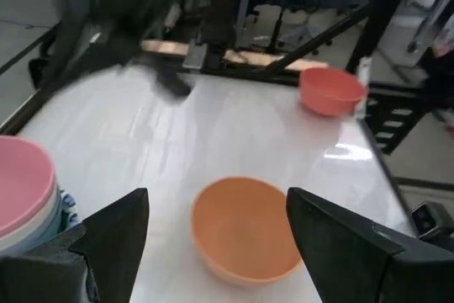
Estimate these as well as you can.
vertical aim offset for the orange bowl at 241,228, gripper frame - down: 7.6 inches
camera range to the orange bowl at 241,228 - 16.4 inches
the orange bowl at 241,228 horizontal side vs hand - right
